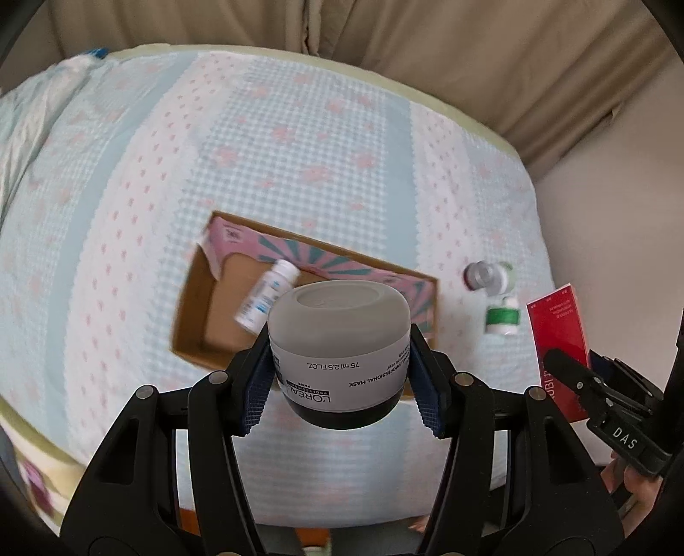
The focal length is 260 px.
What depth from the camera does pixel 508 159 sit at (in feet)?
2.425

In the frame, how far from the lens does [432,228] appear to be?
0.505 metres

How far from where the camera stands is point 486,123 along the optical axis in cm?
65.3

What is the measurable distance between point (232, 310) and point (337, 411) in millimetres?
310

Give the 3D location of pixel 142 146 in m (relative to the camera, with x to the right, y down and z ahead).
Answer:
(-0.397, -0.241, 0.368)

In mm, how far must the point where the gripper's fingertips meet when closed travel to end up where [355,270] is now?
244

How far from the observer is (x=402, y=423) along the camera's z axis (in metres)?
0.364

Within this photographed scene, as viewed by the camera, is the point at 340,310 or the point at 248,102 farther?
the point at 248,102

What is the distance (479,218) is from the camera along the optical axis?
568 millimetres

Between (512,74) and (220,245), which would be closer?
(220,245)

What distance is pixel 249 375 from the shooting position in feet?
0.261

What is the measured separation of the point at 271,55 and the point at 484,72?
23.31 inches

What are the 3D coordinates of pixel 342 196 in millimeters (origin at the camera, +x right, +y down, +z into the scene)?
(0, -129, 462)

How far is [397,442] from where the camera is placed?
0.350 metres

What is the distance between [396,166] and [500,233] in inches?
12.54

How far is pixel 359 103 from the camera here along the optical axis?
570 mm

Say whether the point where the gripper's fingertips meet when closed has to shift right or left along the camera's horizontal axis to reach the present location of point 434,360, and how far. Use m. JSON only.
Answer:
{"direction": "right", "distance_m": 0.034}

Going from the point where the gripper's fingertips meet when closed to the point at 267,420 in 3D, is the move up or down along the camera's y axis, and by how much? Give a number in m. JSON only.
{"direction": "down", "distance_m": 0.177}

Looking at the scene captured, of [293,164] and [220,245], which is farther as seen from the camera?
[293,164]

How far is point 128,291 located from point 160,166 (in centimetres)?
23.3

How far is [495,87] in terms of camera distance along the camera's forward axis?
1.674 ft

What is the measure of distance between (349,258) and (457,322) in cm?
25.7

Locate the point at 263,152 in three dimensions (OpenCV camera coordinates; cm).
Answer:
(-14.8, -21.7, 44.2)

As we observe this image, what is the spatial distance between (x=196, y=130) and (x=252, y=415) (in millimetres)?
538

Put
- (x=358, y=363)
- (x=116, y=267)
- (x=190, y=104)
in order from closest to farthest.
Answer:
(x=358, y=363)
(x=116, y=267)
(x=190, y=104)

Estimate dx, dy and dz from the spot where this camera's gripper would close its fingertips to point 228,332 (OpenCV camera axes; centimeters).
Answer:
(-16.2, 5.6, 21.3)

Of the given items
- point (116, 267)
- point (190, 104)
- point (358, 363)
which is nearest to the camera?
point (358, 363)
